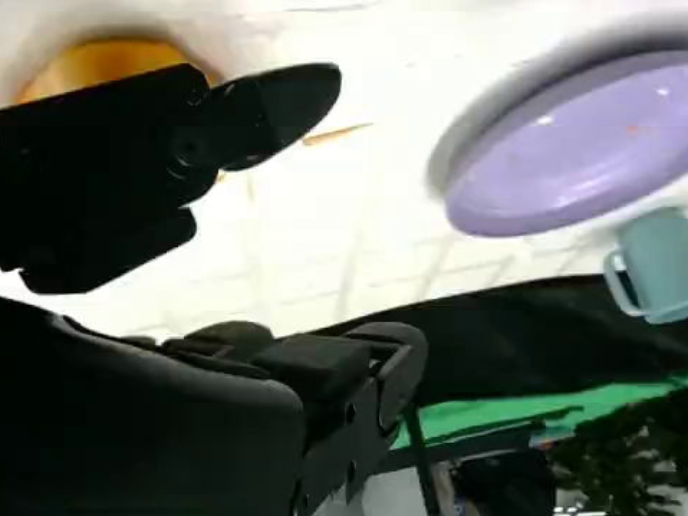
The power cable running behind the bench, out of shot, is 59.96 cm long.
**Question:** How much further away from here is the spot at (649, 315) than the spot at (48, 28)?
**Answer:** 35.1 cm.

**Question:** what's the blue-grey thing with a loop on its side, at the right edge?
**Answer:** a mug

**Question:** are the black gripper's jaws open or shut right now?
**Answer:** The jaws are open, with a clear gap between them.

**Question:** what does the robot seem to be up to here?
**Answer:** It seems to be handling or moving dishes on a white tabletop.

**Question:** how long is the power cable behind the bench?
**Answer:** The power cable is 59.96 cm long.

